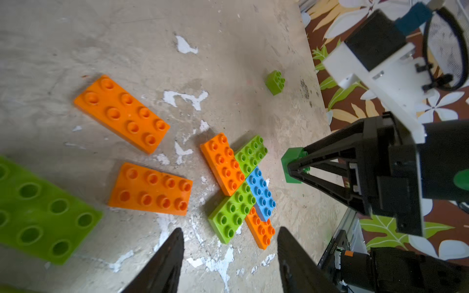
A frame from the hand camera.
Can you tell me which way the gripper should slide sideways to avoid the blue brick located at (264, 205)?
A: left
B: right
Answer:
A
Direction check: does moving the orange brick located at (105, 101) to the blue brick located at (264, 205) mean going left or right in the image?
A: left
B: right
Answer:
B
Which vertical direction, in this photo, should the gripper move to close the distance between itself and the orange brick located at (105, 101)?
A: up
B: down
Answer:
A
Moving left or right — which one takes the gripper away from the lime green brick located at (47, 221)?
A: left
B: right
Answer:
B
